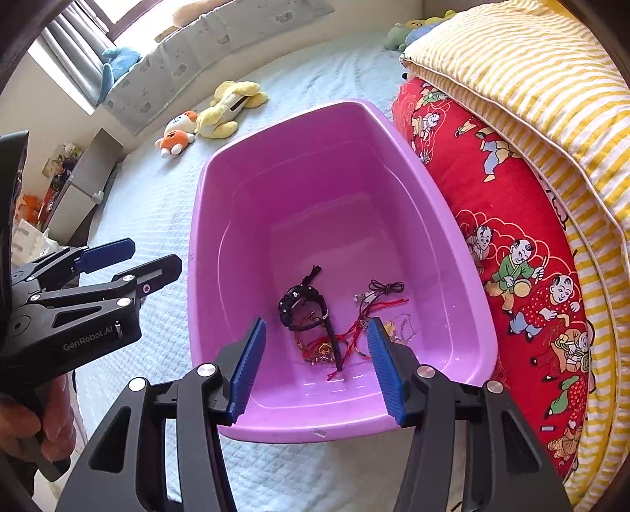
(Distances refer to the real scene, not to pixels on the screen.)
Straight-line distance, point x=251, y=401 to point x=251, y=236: 0.244 m.
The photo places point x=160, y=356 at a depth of 0.423 m.
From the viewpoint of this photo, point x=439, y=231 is 0.181 m away.
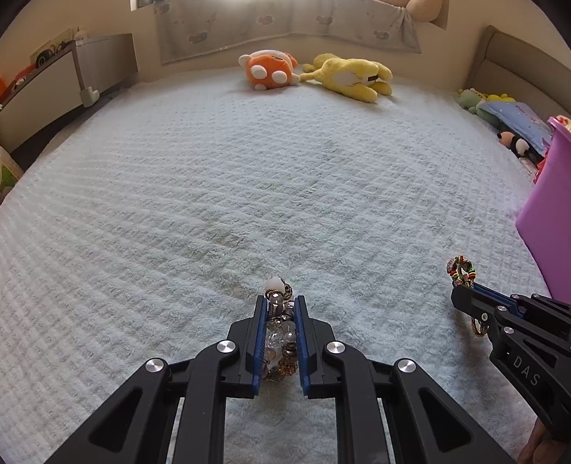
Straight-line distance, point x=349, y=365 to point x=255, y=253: 0.117 m.
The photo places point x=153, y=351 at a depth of 0.118 m.
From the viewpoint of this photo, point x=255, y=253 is 0.171 m away.
